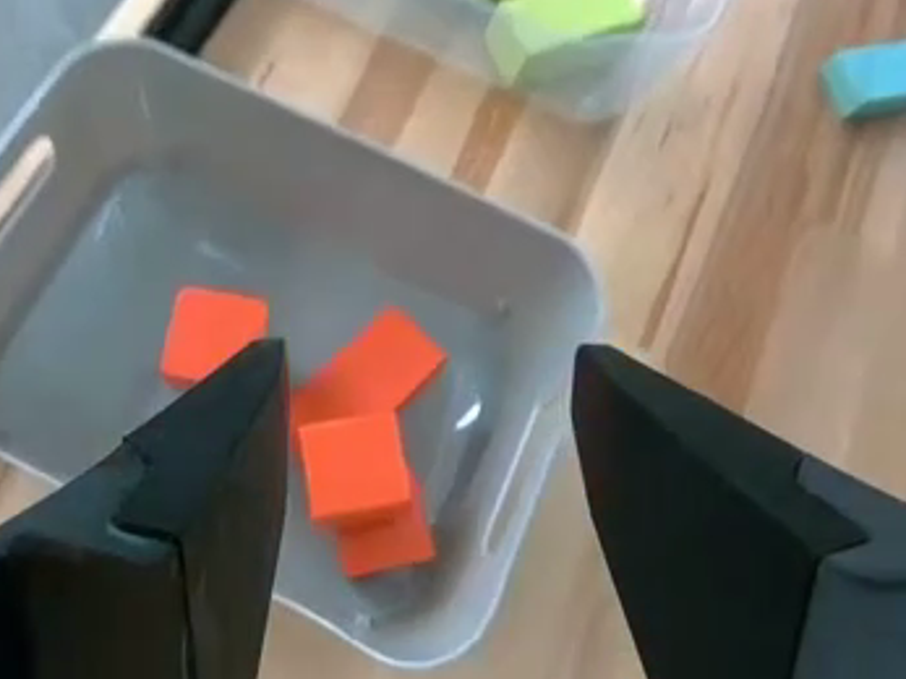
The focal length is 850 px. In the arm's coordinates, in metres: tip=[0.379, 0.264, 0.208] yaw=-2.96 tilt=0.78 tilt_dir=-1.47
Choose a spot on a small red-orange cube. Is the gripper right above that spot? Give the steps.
Small red-orange cube: pixel (359, 481)
Going straight down, the gripper lands at: (370, 527)
Offset right in the image ≈ -0.005 m
Offset up in the image ≈ 0.011 m
Image right, in the arm's axes = (cos(yaw), sin(yaw)) = (cos(-2.96), sin(-2.96)) = (-0.984, -0.181)
Image up, in the arm's axes = (-sin(yaw), cos(yaw)) = (0.181, -0.984)
Move = offset right * image right + offset up * image up = -0.005 * (-0.984, -0.181) + 0.011 * (0.181, -0.984) = (0.007, -0.010) m
New position = tip + move = (0.379, 0.264) + (0.007, -0.010) = (0.386, 0.254) m
Length of the move = sqrt(0.007^2 + (-0.010)^2) = 0.012 m
Lined up (within 0.02 m)? 0.012 < 0.02, so yes
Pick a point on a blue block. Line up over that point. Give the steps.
Blue block: pixel (891, 77)
Going straight down, the gripper lands at: (370, 527)
Offset right in the image ≈ 0.244 m
Offset up in the image ≈ 0.205 m
Image right, in the arm's axes = (cos(yaw), sin(yaw)) = (cos(-2.96), sin(-2.96)) = (-0.984, -0.181)
Image up, in the arm's axes = (-sin(yaw), cos(yaw)) = (0.181, -0.984)
Move = offset right * image right + offset up * image up = 0.244 * (-0.984, -0.181) + 0.205 * (0.181, -0.984) = (-0.203, -0.246) m
New position = tip + move = (0.379, 0.264) + (-0.203, -0.246) = (0.176, 0.018) m
Length of the move = sqrt((-0.203)^2 + (-0.246)^2) = 0.319 m
Already lined up (within 0.02 m)? 0.319 >= 0.02, so no
